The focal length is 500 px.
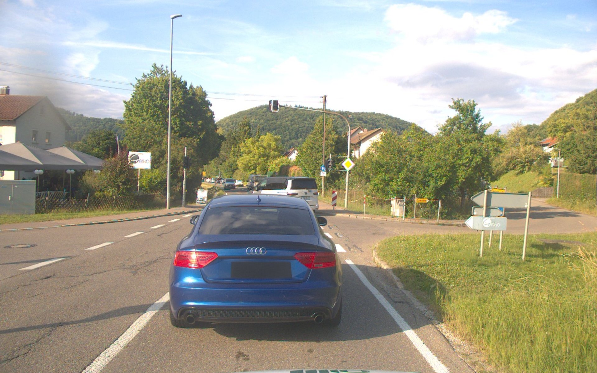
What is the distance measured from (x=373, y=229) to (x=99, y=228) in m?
10.1

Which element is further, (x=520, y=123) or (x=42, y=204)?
(x=520, y=123)

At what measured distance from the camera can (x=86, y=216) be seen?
71.8 feet

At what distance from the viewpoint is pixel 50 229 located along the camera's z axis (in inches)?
739

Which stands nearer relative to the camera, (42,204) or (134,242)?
(134,242)

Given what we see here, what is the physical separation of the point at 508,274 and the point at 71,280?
7.72 m

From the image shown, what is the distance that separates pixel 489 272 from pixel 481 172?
20031 mm

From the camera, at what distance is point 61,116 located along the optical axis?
53.9 m

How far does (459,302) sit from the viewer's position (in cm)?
636

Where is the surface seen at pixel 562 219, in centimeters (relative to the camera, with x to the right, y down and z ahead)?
(1505, 202, 2920)

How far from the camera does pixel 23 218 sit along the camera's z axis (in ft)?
67.4

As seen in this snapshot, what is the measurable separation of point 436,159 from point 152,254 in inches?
751

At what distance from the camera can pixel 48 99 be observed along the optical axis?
169ft

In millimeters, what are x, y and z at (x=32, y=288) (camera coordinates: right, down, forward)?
(-4163, 1532, 7702)

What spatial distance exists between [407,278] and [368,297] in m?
1.31

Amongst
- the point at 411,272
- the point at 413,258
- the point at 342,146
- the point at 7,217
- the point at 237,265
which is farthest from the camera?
the point at 342,146

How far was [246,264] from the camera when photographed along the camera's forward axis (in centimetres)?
462

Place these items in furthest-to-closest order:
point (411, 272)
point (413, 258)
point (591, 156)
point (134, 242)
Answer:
point (591, 156) → point (134, 242) → point (413, 258) → point (411, 272)

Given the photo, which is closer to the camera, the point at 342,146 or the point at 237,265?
the point at 237,265

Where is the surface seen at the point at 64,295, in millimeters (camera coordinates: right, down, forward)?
(-3346, 1500, 7047)

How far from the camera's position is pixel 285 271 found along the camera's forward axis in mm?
4663

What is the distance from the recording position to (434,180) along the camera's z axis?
26940 mm

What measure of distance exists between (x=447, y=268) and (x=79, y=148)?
39049 millimetres
